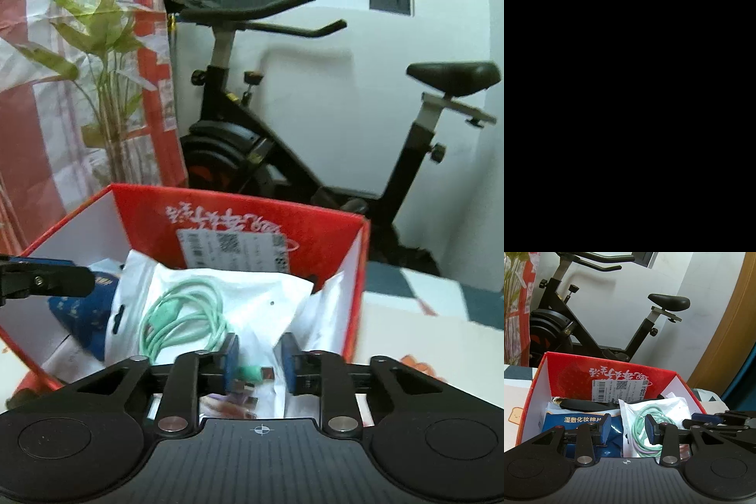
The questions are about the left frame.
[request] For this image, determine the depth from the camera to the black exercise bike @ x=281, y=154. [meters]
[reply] Approximately 0.809m.
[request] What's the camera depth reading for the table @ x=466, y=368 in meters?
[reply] Somewhere near 0.238m.
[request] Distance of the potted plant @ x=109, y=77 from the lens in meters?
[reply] Roughly 0.506m.
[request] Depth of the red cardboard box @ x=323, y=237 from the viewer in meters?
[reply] About 0.265m.
